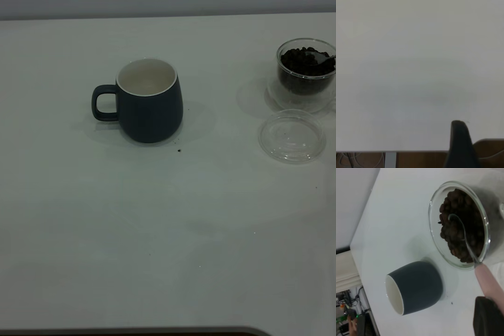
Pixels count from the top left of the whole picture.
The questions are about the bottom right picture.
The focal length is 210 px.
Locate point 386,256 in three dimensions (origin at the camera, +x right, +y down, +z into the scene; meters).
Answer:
(-0.097, 0.013, 0.615)

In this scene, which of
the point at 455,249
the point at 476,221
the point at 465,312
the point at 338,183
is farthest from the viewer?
the point at 338,183

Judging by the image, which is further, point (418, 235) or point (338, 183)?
point (338, 183)

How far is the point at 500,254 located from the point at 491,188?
8.2 centimetres

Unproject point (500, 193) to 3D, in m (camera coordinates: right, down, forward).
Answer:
(0.092, -0.067, 0.250)

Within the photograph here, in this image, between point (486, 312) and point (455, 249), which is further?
point (455, 249)

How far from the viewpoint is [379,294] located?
0.787 metres

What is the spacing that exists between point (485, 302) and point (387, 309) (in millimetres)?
687

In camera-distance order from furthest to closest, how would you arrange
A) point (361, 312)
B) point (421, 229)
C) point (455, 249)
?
point (361, 312)
point (421, 229)
point (455, 249)

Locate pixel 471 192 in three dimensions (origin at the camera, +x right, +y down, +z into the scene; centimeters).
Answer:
(4.5, -5.1, 18.6)

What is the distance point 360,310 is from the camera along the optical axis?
5.090 ft

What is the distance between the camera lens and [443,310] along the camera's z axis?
0.427 meters

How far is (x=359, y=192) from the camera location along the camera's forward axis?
0.577 m

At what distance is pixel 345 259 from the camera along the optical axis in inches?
38.16

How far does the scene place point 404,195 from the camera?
0.438m

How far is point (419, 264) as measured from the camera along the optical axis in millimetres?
403

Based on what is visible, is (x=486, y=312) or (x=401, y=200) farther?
(x=401, y=200)

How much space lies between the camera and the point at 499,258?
0.276 meters

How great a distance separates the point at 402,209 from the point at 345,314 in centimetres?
217.6

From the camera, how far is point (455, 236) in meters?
0.224

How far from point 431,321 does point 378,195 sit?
334 millimetres

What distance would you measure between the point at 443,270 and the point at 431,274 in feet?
0.081

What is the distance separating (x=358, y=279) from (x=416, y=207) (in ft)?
2.211
